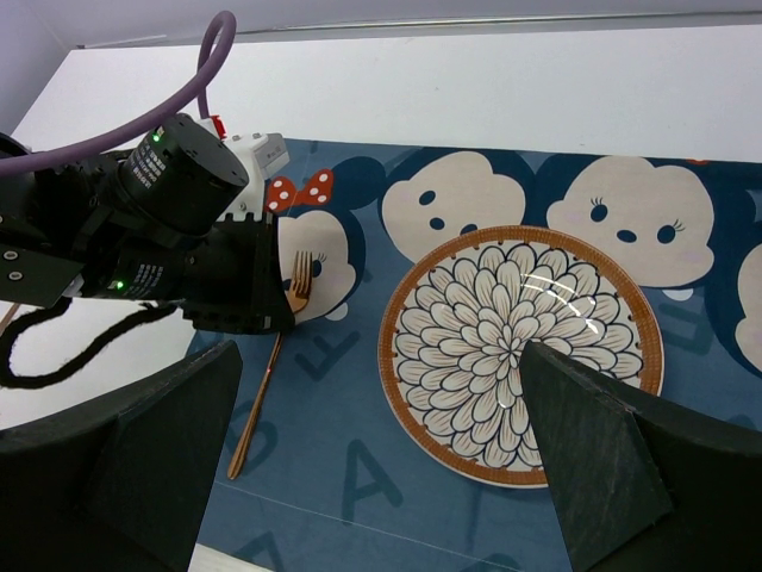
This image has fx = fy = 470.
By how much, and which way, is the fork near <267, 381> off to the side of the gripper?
3.9 in left
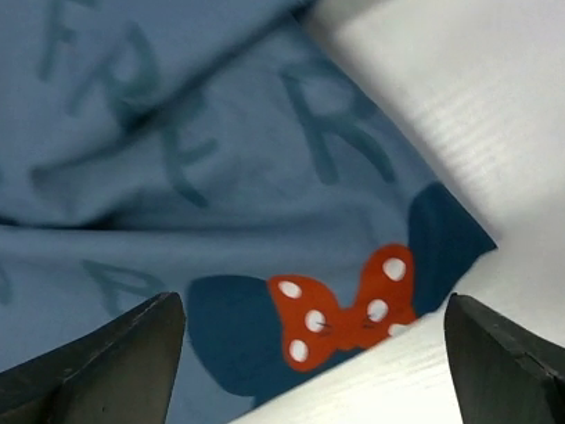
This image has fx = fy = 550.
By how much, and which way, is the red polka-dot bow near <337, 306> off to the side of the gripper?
0.5 in right
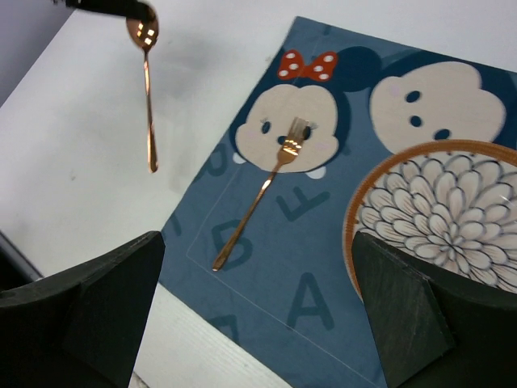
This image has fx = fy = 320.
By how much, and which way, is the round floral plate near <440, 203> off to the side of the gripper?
7.4 in right
